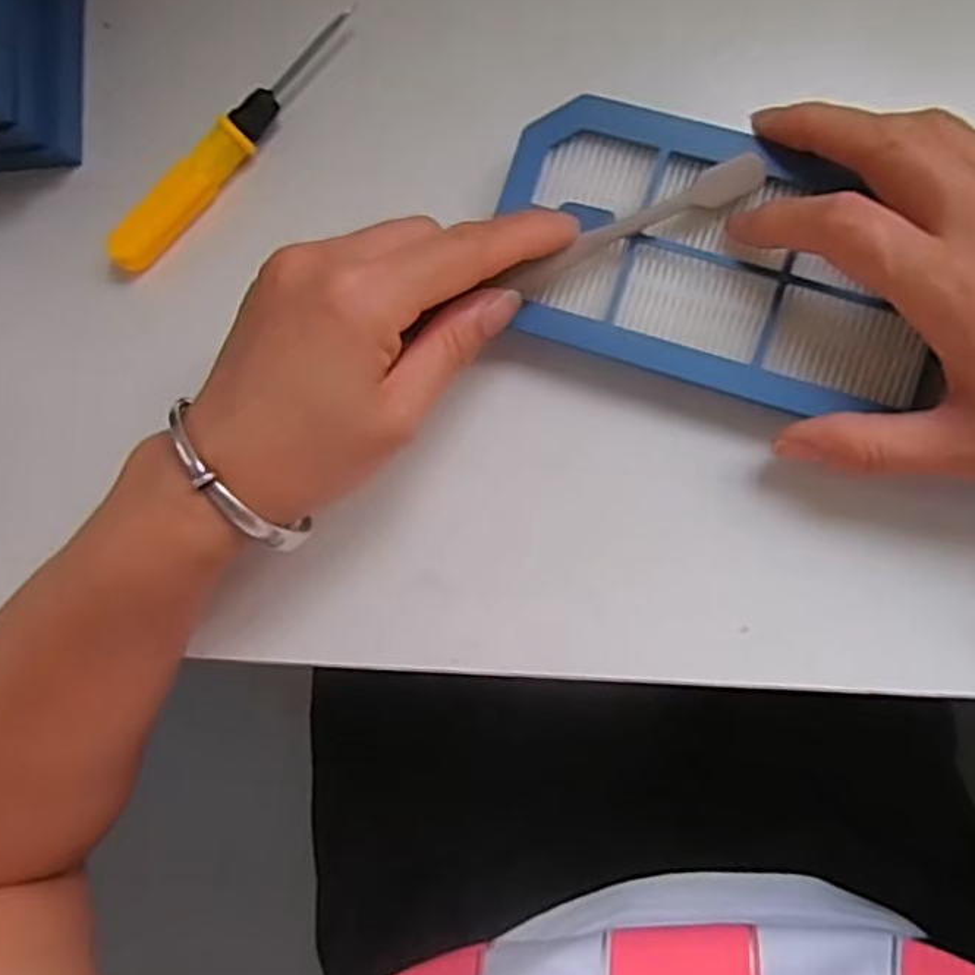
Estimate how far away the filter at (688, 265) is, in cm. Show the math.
Opposite edges: (498, 210), (920, 340)
Physical span across the view ≈ 15.5 cm
Apparent span = √((920 - 498)² + (340 - 210)²) = 442 px
Focal length ≈ 830 px
Distance from the camera = focal length · physical span / apparent span = 830 · 15.5 / 442 = 29.1 cm
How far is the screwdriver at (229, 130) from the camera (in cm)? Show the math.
Opposite edges: (350, 17), (110, 266)
Physical span across the view ≈ 13.8 cm
Apparent span = √((350 - 110)² + (266 - 17)²) = 346 px
Distance from the camera = focal length · physical span / apparent span = 830 · 13.8 / 346 = 33.1 cm
